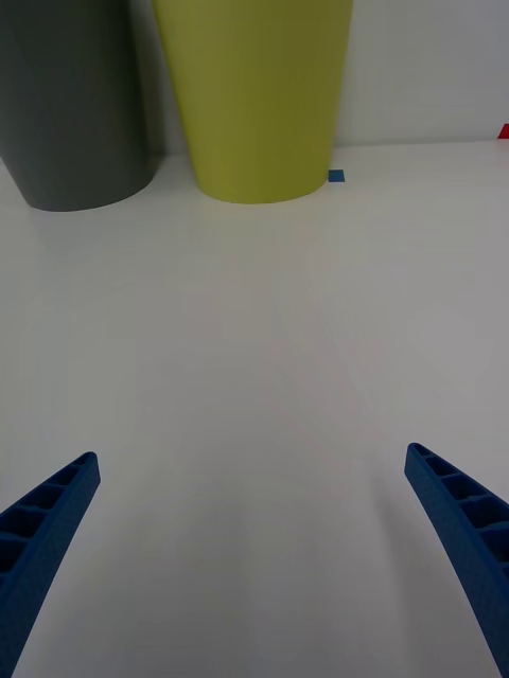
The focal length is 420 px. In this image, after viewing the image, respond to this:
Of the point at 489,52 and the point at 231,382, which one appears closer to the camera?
the point at 231,382

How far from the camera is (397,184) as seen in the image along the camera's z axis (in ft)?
1.514

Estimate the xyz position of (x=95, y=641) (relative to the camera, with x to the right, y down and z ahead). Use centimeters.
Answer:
(-5.9, 11.4, 15.7)

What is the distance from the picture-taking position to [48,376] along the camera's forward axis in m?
0.267

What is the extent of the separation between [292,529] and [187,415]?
3.36 inches

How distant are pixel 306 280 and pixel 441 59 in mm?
386

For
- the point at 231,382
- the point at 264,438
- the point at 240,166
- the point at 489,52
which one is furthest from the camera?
the point at 489,52

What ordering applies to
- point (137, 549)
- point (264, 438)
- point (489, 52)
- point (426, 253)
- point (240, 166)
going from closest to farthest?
point (137, 549)
point (264, 438)
point (426, 253)
point (240, 166)
point (489, 52)

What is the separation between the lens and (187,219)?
426 mm

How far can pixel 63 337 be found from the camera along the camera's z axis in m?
0.296

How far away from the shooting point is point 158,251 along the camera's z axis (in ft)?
1.248

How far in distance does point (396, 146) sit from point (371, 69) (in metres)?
0.100

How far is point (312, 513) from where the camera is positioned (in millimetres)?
189

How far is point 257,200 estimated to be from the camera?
443mm

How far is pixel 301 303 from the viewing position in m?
0.307

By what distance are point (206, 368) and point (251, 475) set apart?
3.20 inches

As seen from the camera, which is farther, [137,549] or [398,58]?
[398,58]

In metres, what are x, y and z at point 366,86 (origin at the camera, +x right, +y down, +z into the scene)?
(0.147, -0.323, 0.520)

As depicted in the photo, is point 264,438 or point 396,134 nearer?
point 264,438

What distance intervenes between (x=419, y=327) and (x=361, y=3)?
1.368 ft

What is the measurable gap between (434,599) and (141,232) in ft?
1.221

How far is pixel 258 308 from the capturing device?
30.5 centimetres

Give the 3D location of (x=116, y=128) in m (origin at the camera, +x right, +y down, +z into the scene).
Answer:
(-0.140, -0.224, 0.432)
